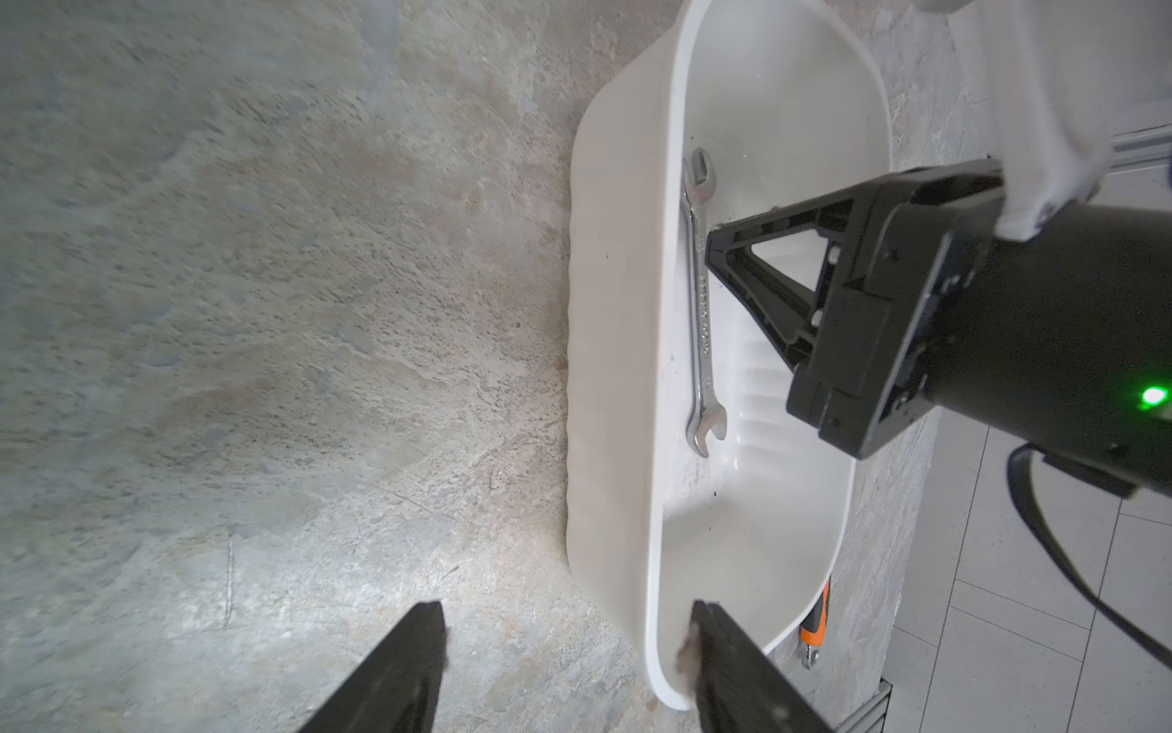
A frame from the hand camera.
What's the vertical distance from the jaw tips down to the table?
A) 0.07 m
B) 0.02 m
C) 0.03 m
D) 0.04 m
A

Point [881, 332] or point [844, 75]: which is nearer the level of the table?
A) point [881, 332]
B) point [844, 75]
B

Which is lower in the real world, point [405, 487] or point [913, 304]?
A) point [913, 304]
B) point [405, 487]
B

